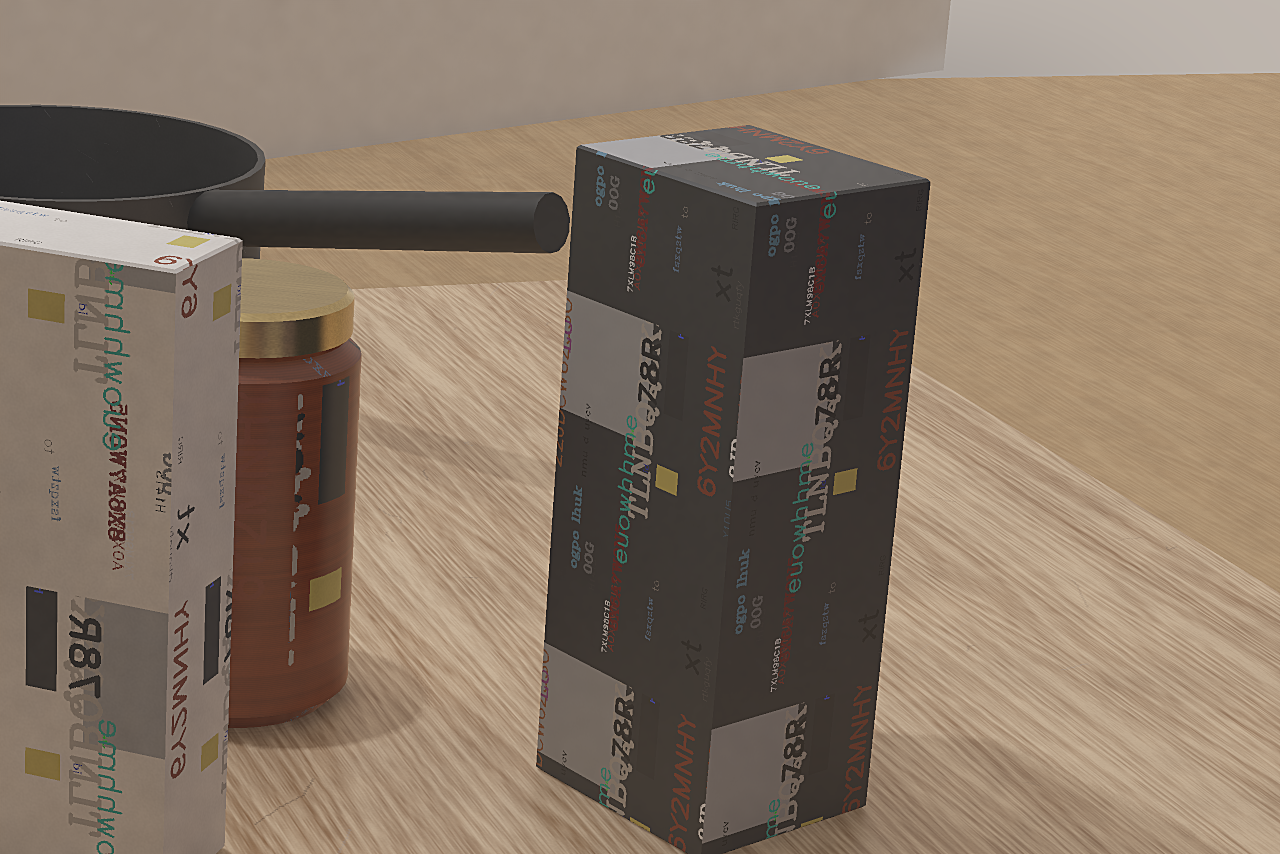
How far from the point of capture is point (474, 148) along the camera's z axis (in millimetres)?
5231

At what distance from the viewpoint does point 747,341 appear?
781 mm

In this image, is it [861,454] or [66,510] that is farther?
[861,454]

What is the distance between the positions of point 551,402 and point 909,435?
0.493 ft

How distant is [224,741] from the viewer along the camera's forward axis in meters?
0.804

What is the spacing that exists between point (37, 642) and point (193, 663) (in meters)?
0.041

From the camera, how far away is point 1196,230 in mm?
5024

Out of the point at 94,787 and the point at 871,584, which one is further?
the point at 871,584

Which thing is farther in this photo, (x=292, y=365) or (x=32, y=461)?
(x=292, y=365)

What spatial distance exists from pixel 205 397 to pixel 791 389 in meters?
0.159

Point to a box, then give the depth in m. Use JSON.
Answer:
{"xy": [727, 479], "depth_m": 0.794}

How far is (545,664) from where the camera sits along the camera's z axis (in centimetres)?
86.9

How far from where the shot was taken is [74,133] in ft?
4.156

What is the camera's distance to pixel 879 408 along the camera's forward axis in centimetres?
82.4

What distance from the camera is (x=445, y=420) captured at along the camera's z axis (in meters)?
1.193

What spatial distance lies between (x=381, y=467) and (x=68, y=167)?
0.787 feet

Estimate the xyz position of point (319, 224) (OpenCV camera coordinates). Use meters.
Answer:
(-0.120, -0.076, 1.097)

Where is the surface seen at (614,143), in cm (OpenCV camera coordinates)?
(-0.7, -8.0, 82.6)
